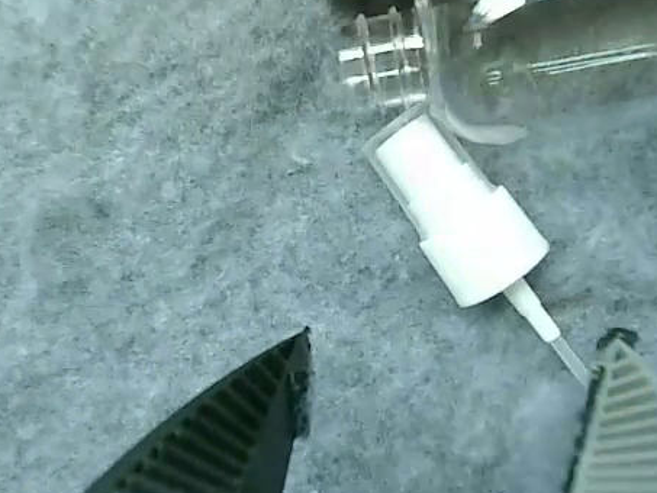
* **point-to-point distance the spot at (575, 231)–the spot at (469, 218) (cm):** 3
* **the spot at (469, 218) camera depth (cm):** 13
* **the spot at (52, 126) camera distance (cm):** 16
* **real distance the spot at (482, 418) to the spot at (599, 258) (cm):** 5
